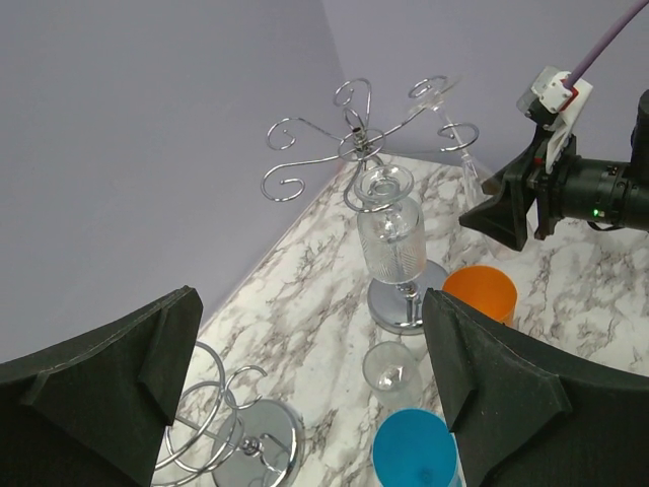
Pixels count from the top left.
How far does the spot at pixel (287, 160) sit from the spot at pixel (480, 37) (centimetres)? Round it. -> Approximately 43 cm.
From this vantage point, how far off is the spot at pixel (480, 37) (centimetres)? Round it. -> Close to 67 cm.
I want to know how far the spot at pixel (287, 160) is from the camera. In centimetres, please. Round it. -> Around 85 cm.
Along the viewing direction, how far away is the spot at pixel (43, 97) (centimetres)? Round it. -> Estimated at 50 cm.
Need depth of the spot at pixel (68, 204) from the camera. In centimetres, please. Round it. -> Approximately 56 cm.
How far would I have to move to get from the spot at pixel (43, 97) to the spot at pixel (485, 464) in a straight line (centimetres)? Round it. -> Estimated: 62 cm.
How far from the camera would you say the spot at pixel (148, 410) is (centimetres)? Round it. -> Depth: 11 cm.
